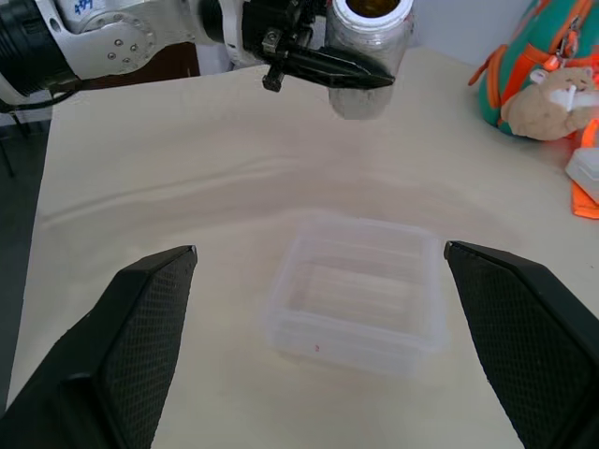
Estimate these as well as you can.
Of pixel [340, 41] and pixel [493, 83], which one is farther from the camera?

Pixel [493, 83]

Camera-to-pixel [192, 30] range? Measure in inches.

10.0 inches

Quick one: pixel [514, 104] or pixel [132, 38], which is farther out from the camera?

Pixel [514, 104]

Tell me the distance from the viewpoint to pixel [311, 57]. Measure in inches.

8.9 inches

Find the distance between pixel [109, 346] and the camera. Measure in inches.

2.3 inches

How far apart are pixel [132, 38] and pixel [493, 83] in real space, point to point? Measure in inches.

18.4 inches

